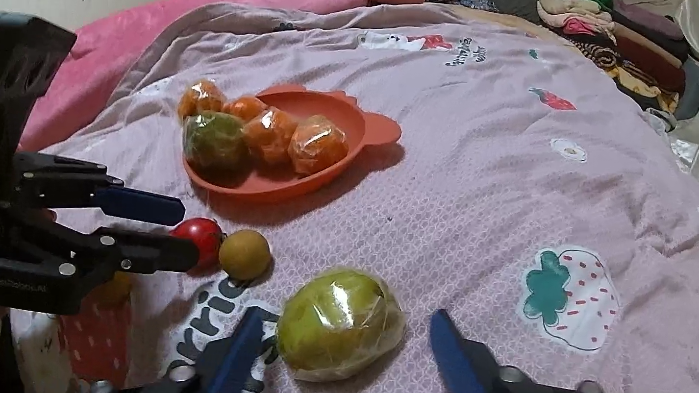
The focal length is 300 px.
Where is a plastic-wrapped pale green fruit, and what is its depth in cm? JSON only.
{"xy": [345, 318], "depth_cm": 10.0}
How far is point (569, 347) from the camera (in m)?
0.100
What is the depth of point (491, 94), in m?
0.262
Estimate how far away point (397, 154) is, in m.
0.194
